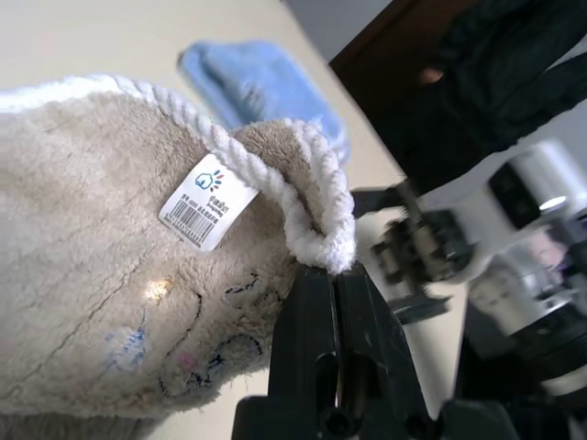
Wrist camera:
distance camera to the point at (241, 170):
5.4 inches
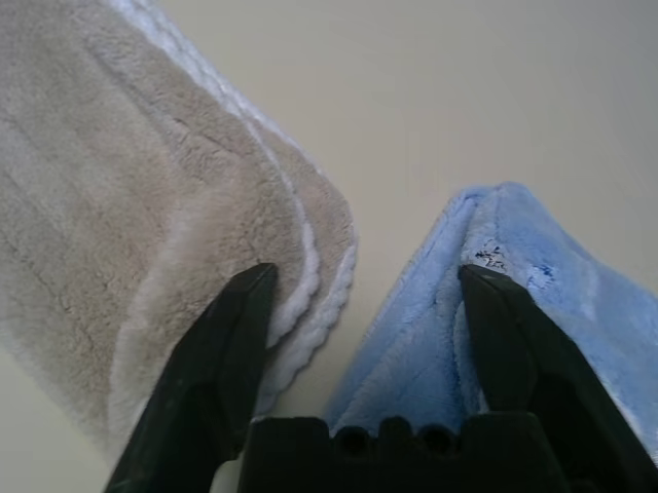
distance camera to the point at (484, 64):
11.3 inches
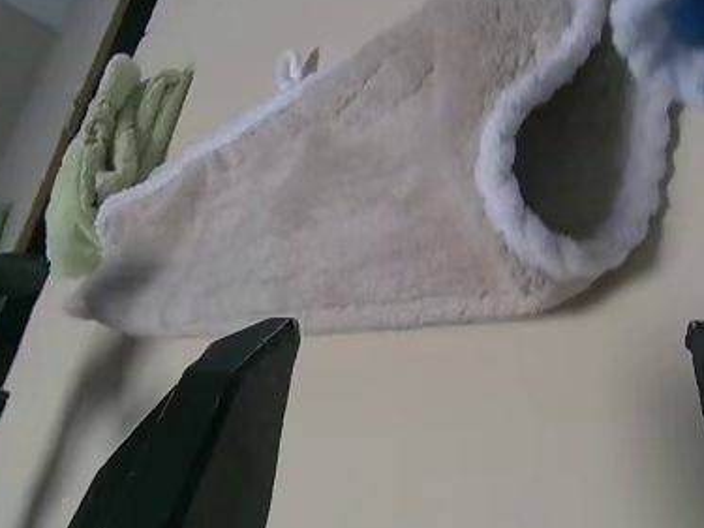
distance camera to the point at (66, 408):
20.8 inches
